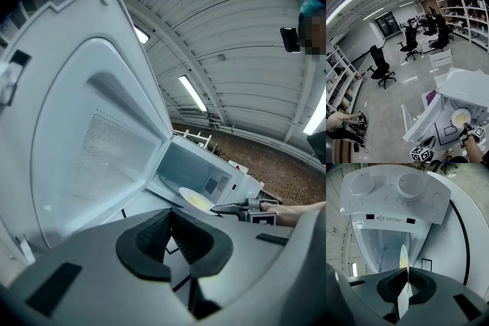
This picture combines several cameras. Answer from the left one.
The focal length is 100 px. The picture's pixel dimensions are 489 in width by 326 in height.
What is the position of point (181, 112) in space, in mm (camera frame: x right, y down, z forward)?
(721, -2072, 3626)

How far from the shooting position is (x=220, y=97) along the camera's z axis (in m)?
1.986

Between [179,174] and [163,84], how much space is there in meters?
3.434

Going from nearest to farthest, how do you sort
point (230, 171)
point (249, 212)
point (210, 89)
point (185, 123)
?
point (249, 212)
point (230, 171)
point (210, 89)
point (185, 123)

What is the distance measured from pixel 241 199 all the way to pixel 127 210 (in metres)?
0.391

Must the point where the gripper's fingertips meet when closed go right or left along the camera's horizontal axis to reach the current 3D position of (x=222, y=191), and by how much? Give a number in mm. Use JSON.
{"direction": "right", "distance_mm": 220}

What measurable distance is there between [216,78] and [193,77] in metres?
0.587

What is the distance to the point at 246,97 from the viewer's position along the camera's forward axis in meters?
1.446

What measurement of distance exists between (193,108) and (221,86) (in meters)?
1.533

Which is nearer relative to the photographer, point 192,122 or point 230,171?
point 230,171

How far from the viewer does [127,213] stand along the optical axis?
227mm

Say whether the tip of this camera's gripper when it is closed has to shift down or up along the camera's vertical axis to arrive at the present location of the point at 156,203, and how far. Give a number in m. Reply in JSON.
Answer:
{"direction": "down", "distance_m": 0.094}

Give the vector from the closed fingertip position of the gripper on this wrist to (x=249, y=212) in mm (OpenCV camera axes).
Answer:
(178, 61, 46)

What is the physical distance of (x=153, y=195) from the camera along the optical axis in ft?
1.247

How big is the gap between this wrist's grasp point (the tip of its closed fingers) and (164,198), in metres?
0.301

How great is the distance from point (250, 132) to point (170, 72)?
274.2 cm

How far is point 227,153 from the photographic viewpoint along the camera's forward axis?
8.995 ft

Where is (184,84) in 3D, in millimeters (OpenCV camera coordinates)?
(473, -1771, 1799)

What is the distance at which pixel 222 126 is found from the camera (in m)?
2.655

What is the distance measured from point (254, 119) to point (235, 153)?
1.159m

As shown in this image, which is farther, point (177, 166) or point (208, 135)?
point (208, 135)

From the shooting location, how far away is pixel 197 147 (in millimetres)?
327

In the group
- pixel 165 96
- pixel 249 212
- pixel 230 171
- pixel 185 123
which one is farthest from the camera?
pixel 185 123

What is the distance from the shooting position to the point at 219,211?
23.3 cm

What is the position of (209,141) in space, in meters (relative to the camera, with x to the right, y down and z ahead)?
(1.362, -0.656, 2.639)

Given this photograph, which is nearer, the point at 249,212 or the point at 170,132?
the point at 249,212

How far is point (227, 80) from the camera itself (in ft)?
4.562
